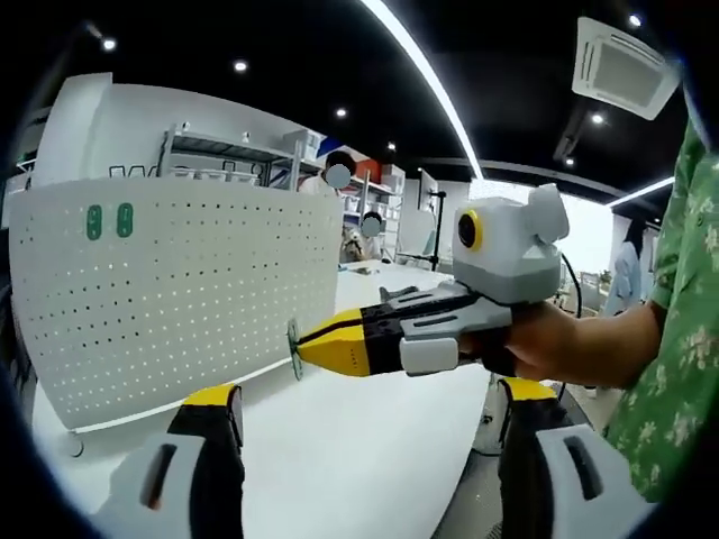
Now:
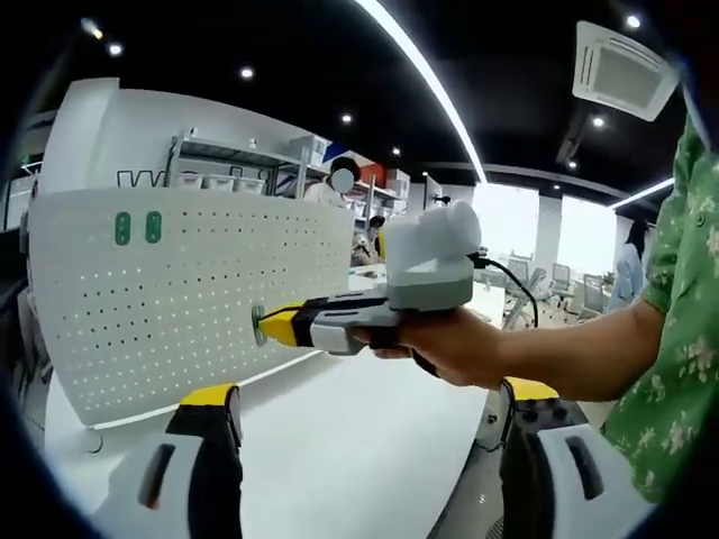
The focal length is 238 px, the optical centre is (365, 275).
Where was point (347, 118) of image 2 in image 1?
[342, 112]
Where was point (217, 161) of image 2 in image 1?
[210, 155]
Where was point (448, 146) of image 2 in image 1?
[445, 142]
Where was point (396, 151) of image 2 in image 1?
[391, 146]
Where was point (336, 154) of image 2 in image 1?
[330, 149]
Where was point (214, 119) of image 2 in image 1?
[208, 114]
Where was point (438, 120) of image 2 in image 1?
[434, 116]
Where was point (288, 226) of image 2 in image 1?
[280, 218]
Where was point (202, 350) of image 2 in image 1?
[192, 349]
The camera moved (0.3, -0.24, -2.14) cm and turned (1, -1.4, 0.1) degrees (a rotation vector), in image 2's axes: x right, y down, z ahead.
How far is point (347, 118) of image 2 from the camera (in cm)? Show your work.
Match in image 1: (342, 112)
Lens distortion: too large to triangulate
Depth ≈ 323.1 cm
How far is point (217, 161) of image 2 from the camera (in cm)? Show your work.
Match in image 1: (210, 155)
Lens distortion: too large to triangulate
Depth ≈ 212.4 cm
